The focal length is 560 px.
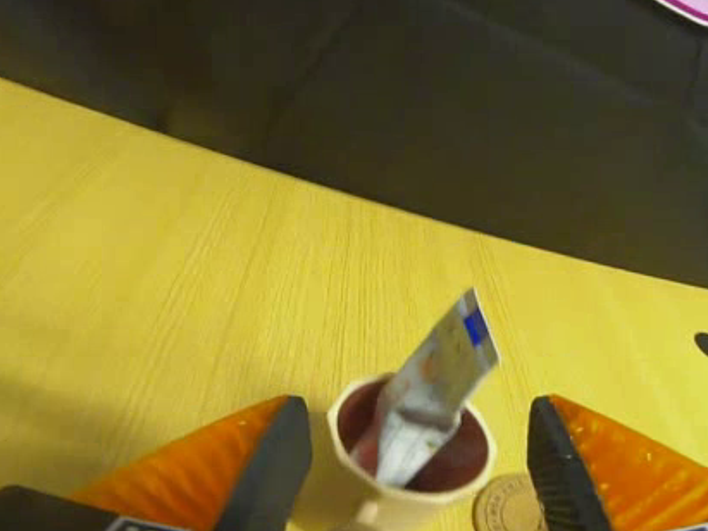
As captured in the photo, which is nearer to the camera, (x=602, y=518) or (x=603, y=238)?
(x=602, y=518)

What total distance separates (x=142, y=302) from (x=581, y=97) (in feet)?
1.260

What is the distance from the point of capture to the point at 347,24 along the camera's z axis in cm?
37.6

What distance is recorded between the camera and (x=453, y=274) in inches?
19.47

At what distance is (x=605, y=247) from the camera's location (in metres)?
0.561

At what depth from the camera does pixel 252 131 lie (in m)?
0.480

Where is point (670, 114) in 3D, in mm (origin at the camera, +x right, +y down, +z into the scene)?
(281, -143, 413)

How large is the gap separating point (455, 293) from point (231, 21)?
317 mm

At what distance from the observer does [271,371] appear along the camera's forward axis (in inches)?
13.70

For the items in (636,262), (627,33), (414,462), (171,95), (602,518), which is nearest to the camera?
(602,518)

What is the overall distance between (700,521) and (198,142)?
1.676ft

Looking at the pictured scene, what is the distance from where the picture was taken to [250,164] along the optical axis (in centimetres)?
52.0

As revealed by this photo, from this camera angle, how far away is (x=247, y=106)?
0.454 m

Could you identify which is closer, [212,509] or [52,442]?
[212,509]

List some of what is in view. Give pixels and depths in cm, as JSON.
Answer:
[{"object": "cup", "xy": [385, 469], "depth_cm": 23.1}, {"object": "coaster", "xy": [512, 523], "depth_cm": 29.6}, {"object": "toothpaste", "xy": [433, 387], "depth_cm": 22.6}, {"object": "desktop", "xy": [19, 306], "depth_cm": 30.8}]

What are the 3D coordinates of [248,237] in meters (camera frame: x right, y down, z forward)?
(-0.086, -0.024, 0.444)

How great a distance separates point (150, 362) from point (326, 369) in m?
0.114

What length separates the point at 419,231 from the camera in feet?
1.733
